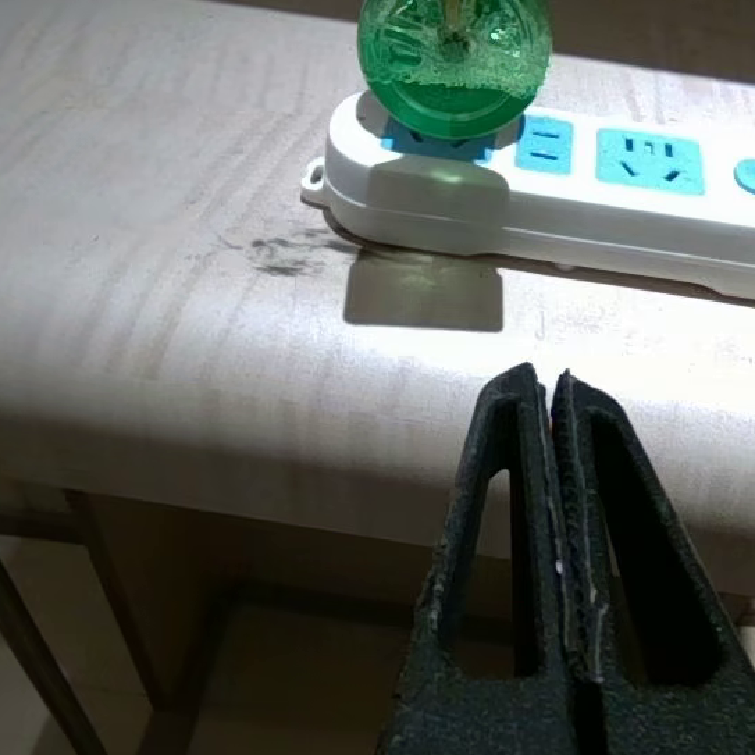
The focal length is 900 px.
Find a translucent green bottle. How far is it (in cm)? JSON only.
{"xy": [456, 25], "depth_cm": 19.6}
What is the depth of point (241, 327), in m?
0.267
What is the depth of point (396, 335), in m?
0.268
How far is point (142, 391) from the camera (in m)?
0.264
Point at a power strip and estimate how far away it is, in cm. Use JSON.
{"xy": [580, 192], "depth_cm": 26.9}
